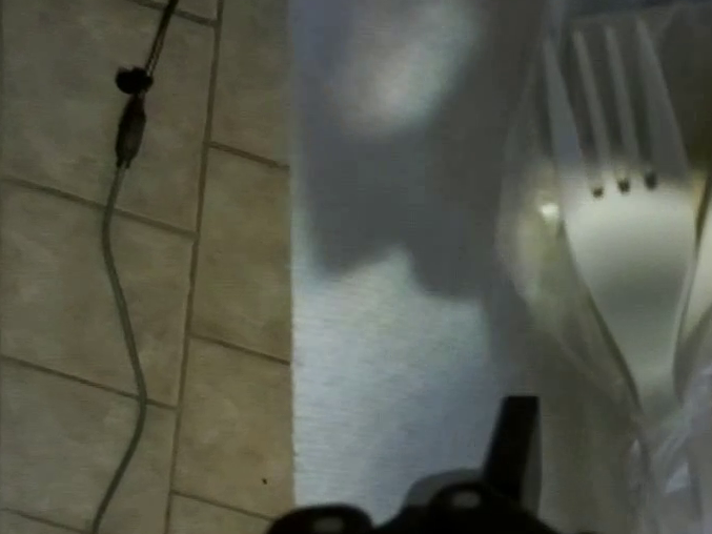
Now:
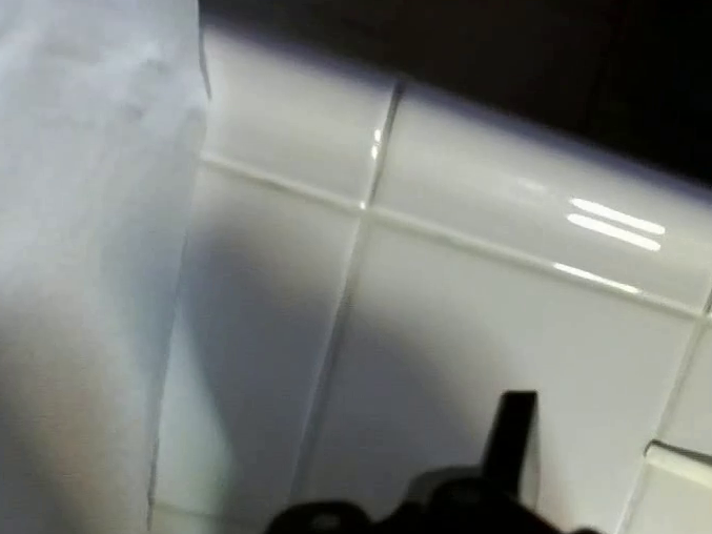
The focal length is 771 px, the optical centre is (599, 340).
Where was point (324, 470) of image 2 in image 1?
out of view
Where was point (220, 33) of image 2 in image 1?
out of view
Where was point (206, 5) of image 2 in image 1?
out of view
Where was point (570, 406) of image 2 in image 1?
out of view
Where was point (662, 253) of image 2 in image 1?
out of view
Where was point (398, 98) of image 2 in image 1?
out of view
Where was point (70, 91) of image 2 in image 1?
out of view
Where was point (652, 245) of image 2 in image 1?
out of view
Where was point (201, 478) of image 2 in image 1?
out of view
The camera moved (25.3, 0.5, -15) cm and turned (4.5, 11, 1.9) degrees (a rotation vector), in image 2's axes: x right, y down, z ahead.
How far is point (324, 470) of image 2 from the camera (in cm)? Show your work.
Match in image 1: out of view, so can't triangulate
Estimated depth ≈ 34.9 cm
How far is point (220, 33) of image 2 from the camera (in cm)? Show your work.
Match in image 1: out of view, so can't triangulate
Estimated depth ≈ 28.8 cm
